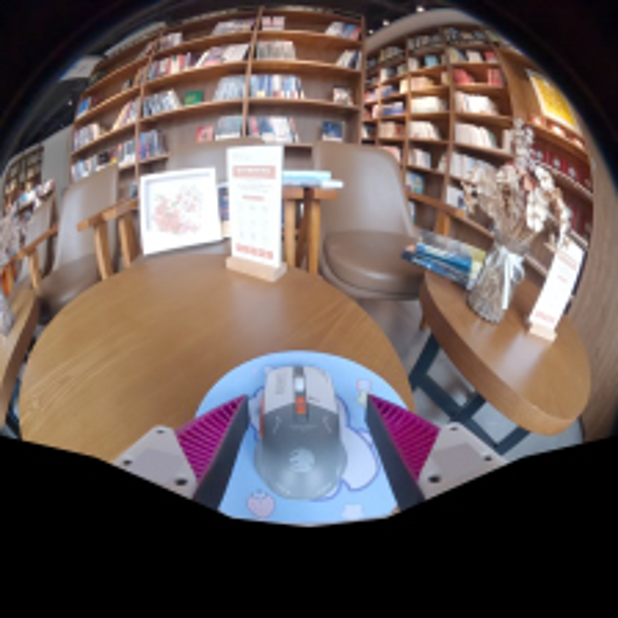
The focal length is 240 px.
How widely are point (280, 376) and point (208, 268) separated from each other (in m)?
0.29

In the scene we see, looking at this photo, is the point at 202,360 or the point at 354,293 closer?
the point at 202,360

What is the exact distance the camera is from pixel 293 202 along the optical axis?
670 mm

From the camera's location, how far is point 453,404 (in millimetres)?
692

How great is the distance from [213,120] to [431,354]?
214.3cm

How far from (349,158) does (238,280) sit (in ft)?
2.76

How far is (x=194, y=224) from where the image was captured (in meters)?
0.72

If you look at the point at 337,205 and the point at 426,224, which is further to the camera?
the point at 426,224

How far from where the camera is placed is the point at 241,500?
0.426 ft

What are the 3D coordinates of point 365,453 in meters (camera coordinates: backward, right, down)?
(-0.171, 0.047, 0.122)

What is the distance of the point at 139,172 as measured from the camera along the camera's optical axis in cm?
127.3

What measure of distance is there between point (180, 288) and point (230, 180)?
0.19 meters

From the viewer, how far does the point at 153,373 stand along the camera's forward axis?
217 mm

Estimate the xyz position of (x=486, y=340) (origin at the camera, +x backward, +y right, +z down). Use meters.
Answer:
(-0.301, 0.280, 0.052)

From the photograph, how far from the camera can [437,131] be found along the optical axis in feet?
5.73

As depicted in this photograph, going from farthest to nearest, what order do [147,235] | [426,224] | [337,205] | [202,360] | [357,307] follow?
1. [426,224]
2. [337,205]
3. [147,235]
4. [357,307]
5. [202,360]

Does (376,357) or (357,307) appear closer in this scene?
(376,357)

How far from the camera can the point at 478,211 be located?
1.71 meters

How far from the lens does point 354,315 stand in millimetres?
331

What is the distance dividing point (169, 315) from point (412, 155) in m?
3.01

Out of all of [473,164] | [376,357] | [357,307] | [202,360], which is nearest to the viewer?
[202,360]

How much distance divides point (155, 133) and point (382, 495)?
6.996ft

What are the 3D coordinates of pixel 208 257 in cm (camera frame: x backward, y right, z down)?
(-45.1, -20.4, -10.1)
